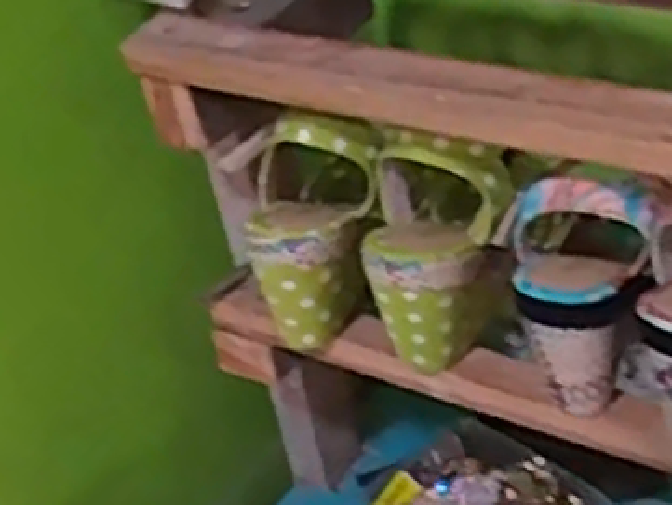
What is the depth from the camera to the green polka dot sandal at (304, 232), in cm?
70.7
